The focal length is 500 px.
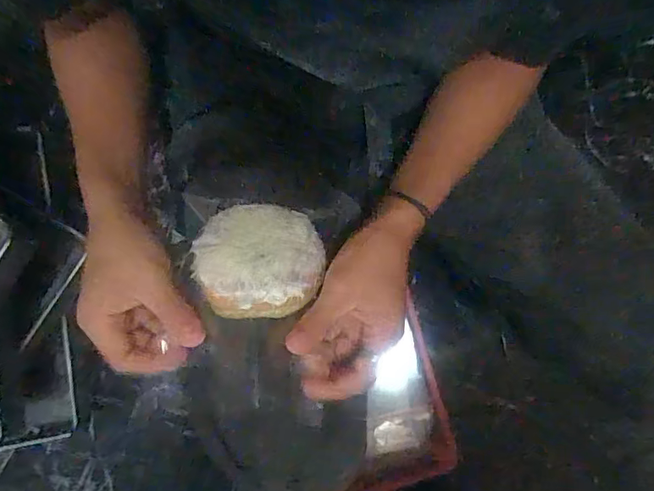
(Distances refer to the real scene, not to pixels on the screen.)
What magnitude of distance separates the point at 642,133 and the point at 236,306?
0.831 meters

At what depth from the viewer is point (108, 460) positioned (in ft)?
2.386

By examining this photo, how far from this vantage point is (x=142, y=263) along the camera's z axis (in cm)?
34.2

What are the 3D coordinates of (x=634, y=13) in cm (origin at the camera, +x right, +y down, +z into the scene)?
(52.1, -39.2, 84.6)

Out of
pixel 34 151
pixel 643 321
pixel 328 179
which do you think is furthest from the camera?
pixel 643 321

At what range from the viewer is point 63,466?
0.716 m

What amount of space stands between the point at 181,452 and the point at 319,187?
50.1 centimetres

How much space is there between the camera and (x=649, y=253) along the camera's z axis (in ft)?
2.775

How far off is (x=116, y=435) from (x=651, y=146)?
977mm

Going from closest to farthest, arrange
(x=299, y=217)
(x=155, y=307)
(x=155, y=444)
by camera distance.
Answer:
(x=155, y=307), (x=299, y=217), (x=155, y=444)

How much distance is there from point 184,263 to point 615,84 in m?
0.836

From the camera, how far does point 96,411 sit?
718 millimetres

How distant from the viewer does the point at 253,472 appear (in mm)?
755

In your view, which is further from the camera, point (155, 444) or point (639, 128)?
point (639, 128)

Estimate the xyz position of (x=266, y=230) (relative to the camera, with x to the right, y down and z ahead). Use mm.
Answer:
(-45, -11, 370)

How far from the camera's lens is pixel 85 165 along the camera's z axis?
1.206 feet

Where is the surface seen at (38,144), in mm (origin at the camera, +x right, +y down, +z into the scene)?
(-382, -134, 662)

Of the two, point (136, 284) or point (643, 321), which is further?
point (643, 321)

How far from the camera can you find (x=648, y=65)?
0.853 meters

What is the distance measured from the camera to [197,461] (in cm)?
75.3

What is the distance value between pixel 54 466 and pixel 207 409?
0.221 m

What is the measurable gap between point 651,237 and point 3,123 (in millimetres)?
982
